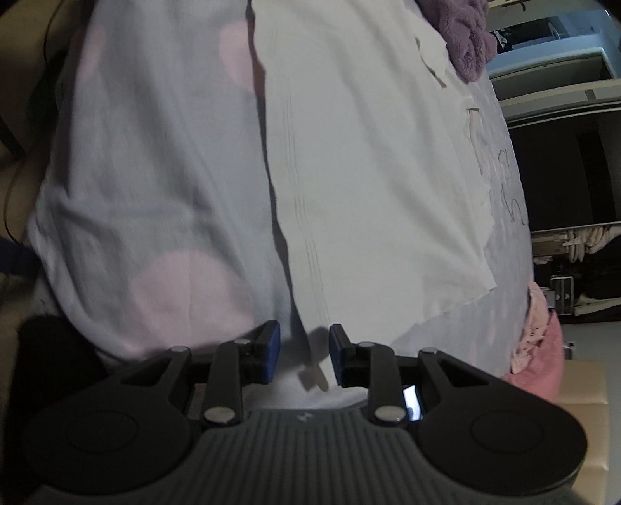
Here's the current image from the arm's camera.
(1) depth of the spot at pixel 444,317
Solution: Approx. 283mm
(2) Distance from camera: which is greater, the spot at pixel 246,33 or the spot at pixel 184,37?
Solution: The spot at pixel 246,33
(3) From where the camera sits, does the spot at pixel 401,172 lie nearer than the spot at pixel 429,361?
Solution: Nope
